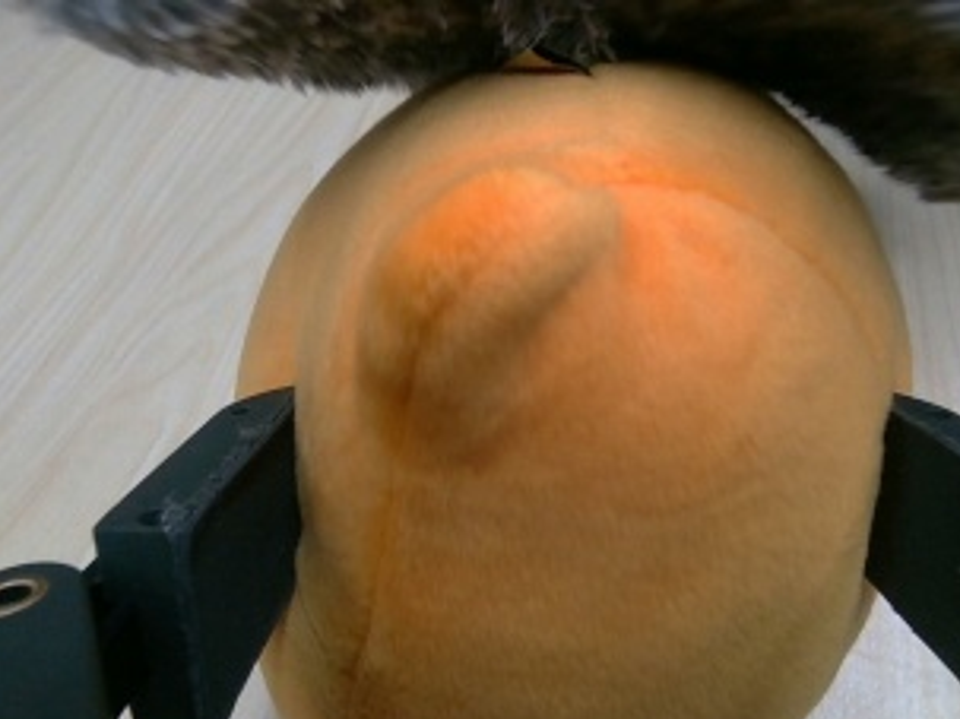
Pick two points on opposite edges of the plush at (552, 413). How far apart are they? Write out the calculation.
True size ≈ 7.0 cm
Edge pixels: (299, 413), (885, 413)
Size in the image = 885 - 299 = 586 px
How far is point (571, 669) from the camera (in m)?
0.070
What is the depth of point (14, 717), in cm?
4.7
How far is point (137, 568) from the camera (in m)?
0.061
